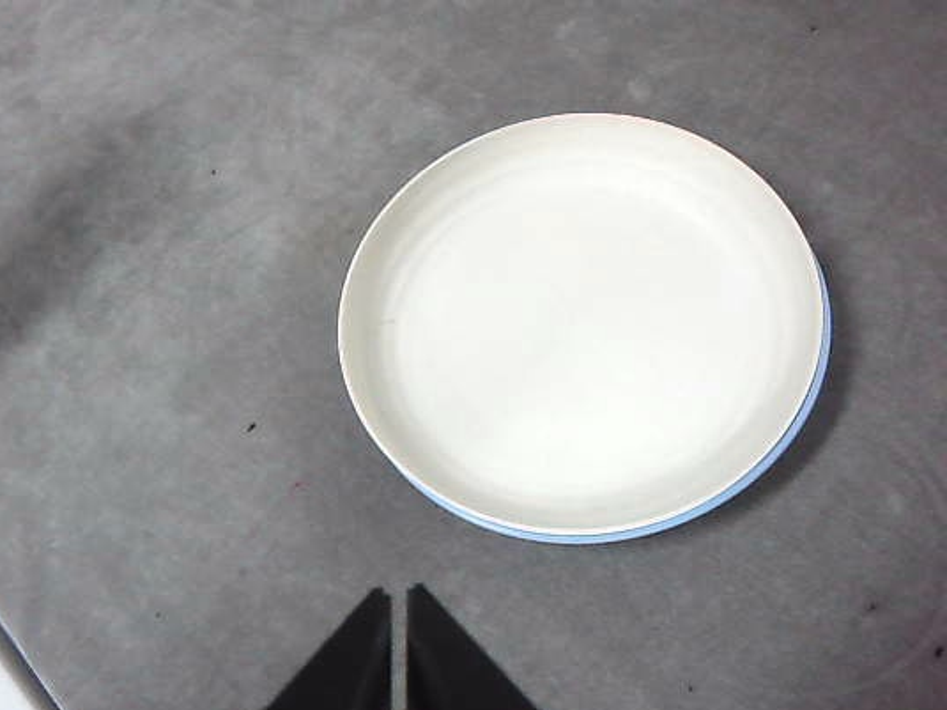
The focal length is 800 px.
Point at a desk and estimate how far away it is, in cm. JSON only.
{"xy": [100, 356], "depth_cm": 44.9}
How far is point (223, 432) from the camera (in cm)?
40.5
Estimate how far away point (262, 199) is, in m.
0.467
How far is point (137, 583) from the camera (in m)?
0.382
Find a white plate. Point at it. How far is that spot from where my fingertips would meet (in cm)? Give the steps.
Where the fingertips would meet: pixel (400, 614), depth ≈ 12.3 cm
White plate: pixel (583, 319), depth ≈ 36.7 cm
Forward = object depth - fingertip depth = 36.7 - 12.3 = 24.4 cm
Right of the fingertips ≈ 8.6 cm
Down from the fingertips ≈ -7.7 cm
Distance = √(forward² + right² + down²) = √(24.4² + 8.6² + (-7.7)²) = 27.0 cm
